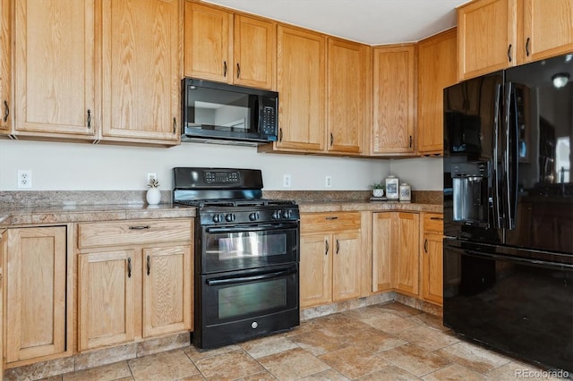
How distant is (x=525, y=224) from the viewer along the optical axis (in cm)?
222

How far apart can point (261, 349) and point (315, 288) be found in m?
0.70

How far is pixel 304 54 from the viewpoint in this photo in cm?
322

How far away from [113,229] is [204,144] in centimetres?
112

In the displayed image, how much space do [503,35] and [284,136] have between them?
1657 mm

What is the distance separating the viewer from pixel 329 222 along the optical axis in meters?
3.07

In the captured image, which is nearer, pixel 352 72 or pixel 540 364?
pixel 540 364

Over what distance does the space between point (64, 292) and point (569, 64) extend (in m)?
2.99

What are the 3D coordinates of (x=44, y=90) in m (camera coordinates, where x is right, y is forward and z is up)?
(-1.43, 2.27, 0.59)

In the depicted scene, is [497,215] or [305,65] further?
[305,65]

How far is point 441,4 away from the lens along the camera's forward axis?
2729 mm

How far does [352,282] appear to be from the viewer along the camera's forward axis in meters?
3.20

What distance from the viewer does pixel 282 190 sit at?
346cm

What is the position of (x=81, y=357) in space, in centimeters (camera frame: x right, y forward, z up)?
(-119, 222, -97)

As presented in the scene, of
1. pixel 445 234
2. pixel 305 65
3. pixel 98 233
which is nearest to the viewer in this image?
pixel 98 233

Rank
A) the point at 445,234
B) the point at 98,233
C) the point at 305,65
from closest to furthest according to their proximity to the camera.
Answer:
the point at 98,233
the point at 445,234
the point at 305,65

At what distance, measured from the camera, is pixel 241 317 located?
2555 millimetres

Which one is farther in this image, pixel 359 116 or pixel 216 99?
pixel 359 116

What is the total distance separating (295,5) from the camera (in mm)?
2805

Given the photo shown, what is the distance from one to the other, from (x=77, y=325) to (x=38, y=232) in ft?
1.86

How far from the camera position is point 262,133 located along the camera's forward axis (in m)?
2.94

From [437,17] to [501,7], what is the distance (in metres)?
0.54

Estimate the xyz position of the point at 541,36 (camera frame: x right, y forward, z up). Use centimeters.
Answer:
(151, 227, 92)
